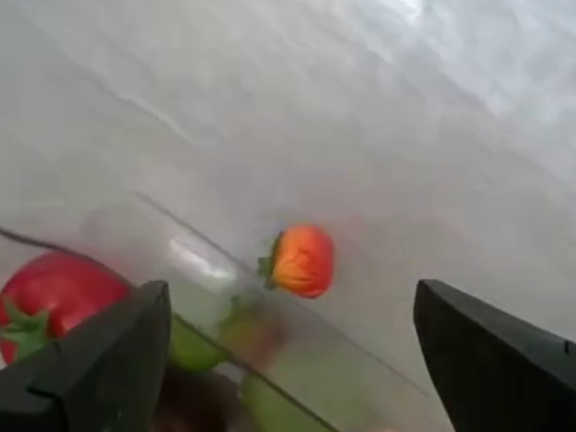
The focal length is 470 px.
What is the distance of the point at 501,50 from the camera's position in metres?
0.204

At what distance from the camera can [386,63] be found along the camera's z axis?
0.215 metres

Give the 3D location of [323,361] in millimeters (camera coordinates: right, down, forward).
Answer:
(18, 75, 244)

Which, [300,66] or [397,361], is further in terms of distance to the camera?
[397,361]

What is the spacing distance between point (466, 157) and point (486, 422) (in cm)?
15.5

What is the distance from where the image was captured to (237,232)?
0.249m

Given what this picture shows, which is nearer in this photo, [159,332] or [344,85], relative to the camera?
[159,332]

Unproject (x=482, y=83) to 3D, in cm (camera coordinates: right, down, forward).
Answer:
(8.2, -5.6, 20.9)

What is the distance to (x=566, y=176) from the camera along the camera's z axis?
0.690 ft

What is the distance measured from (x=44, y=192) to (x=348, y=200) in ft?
0.585

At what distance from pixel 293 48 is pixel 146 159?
9.7 cm

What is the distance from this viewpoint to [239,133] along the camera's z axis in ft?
0.776

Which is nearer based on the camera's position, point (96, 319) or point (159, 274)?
point (96, 319)

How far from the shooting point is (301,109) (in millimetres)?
227

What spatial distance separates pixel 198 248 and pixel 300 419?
0.102 metres

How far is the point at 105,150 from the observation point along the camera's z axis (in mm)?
255

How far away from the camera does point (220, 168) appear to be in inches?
9.57

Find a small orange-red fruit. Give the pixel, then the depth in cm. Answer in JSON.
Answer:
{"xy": [298, 261], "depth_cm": 21.3}
